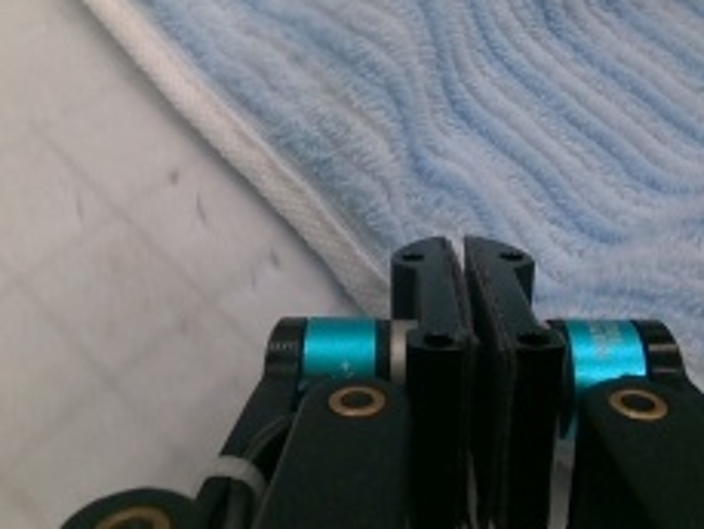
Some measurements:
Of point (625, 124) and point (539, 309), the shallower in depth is point (539, 309).
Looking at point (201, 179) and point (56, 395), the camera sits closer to point (56, 395).
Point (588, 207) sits 0.120 metres from the camera.
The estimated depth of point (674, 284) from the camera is 0.104 metres.
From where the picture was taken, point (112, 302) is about 0.112 metres away.
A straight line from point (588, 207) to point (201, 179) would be 0.072 metres long.
